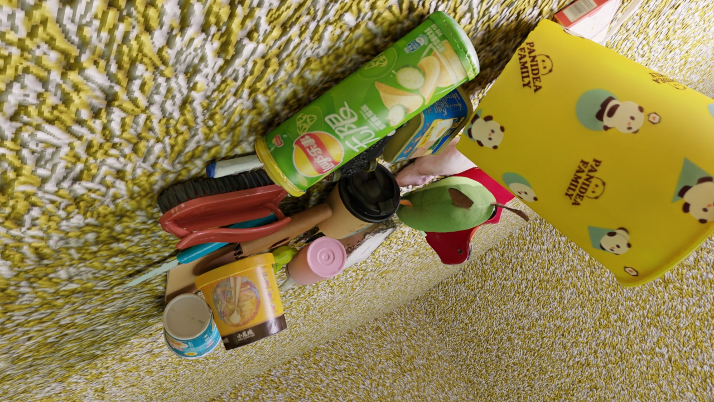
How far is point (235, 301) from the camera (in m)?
0.696
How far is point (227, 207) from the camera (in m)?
0.515
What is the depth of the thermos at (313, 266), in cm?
88.1
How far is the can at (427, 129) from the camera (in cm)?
62.6
